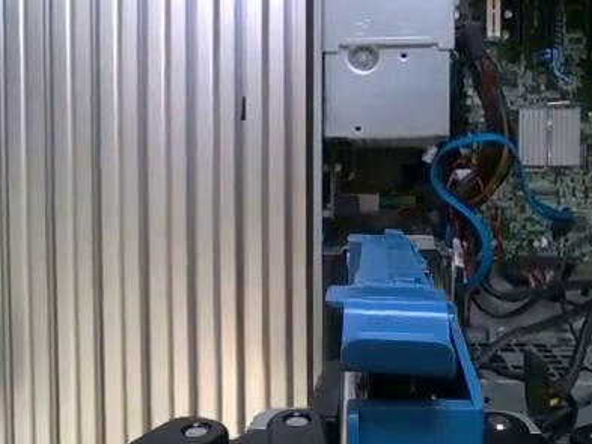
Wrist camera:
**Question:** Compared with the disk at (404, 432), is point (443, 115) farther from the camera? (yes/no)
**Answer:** yes

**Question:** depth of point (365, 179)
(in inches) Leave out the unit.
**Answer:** 17.0

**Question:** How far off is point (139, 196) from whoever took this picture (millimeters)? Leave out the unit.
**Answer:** 479

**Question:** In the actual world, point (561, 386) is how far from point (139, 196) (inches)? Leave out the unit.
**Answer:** 13.5

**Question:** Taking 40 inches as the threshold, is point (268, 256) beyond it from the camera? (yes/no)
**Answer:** no

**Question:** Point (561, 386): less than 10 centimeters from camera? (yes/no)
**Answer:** no

